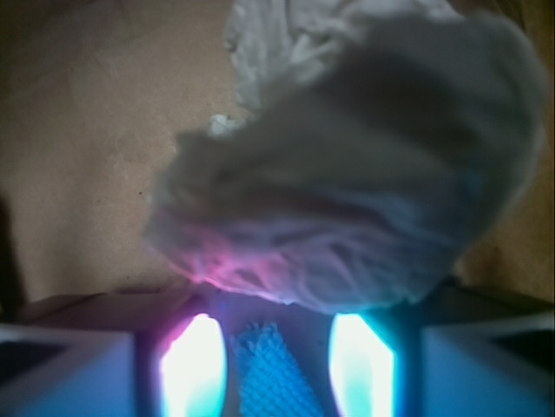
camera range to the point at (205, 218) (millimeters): 69
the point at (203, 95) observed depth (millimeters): 70
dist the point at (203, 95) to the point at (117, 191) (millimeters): 32
